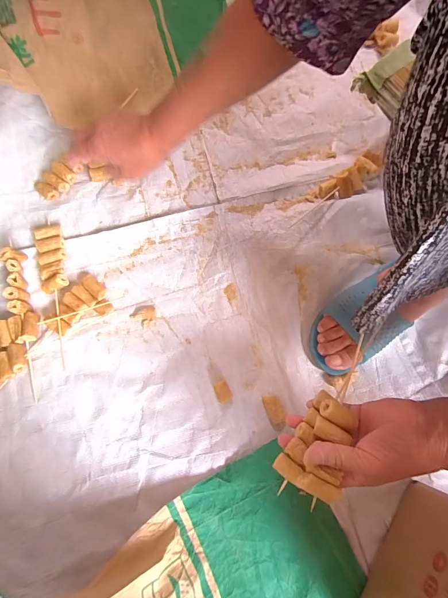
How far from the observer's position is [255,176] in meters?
0.539

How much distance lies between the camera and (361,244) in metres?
0.506

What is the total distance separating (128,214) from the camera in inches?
19.96

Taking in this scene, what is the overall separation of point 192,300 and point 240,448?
0.217 m

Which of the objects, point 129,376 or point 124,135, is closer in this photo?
point 124,135

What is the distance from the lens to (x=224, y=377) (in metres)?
0.455

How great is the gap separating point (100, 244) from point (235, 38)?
0.323 m

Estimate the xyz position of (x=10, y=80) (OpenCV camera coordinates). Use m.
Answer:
(-0.295, -0.302, 0.444)

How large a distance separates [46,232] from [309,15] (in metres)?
0.422

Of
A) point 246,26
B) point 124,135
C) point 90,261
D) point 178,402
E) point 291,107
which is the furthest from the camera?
point 291,107

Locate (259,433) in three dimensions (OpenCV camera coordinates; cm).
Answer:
(4.9, 18.4, 43.8)

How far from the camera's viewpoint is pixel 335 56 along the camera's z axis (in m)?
0.274

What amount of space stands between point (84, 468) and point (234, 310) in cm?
29.2

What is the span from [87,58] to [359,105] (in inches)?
18.32

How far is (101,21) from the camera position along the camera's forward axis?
20.50 inches

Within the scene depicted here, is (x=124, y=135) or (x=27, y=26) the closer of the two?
(x=124, y=135)

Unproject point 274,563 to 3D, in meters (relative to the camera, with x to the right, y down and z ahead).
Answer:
(0.062, 0.327, 0.397)

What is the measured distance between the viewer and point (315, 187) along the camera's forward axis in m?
0.524

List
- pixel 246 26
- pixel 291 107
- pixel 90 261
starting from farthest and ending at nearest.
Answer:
pixel 291 107 > pixel 90 261 > pixel 246 26

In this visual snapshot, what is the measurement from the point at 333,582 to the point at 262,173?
22.99 inches

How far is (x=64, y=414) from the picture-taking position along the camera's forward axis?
436 millimetres

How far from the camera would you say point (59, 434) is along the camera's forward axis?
1.411ft

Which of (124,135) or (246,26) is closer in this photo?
(246,26)
